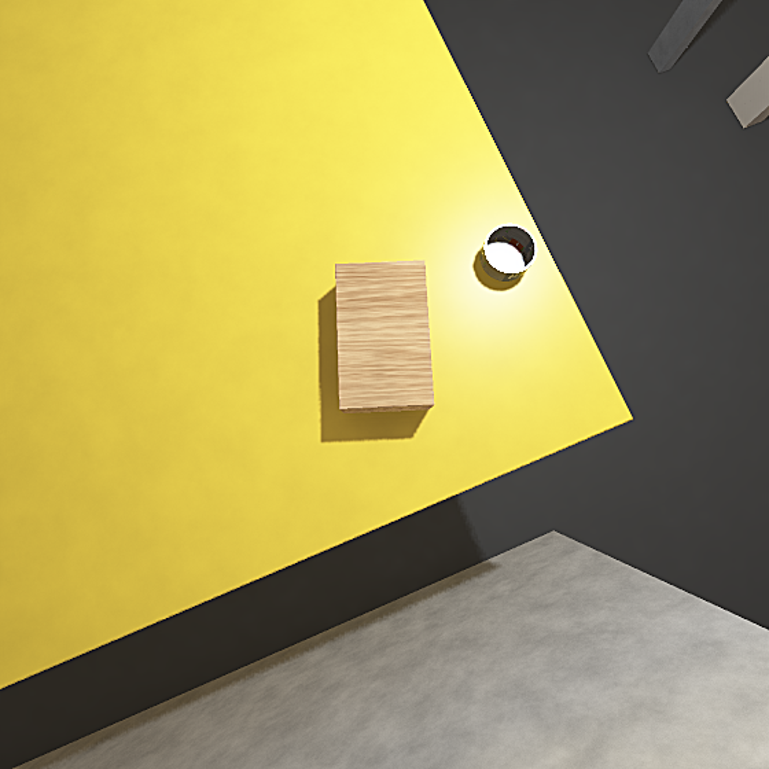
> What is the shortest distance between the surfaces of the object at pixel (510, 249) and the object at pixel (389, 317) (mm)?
~90 millimeters.
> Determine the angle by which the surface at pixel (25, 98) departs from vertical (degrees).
~90°.
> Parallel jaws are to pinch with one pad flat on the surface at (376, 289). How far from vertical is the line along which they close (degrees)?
~0°.
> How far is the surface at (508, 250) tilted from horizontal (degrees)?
~0°.
